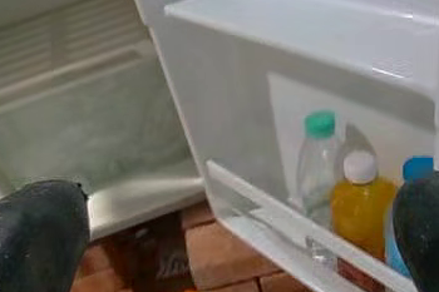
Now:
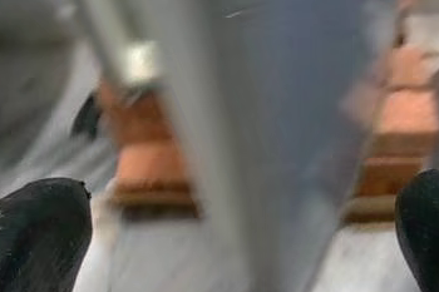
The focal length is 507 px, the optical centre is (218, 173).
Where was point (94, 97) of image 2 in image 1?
hidden
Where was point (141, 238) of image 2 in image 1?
out of view
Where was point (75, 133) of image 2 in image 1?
out of view
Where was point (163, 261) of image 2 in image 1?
out of view
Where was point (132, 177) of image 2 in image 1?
out of view
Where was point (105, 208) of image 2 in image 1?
out of view
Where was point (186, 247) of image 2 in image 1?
out of view
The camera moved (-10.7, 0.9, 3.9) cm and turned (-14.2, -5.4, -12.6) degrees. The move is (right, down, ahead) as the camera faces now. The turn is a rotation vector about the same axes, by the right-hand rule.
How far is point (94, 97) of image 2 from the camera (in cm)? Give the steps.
In image 1: hidden, so can't triangulate
Estimated depth ≈ 116.1 cm
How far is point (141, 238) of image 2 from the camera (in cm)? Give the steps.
In image 1: out of view, so can't triangulate
Estimated depth ≈ 94.0 cm
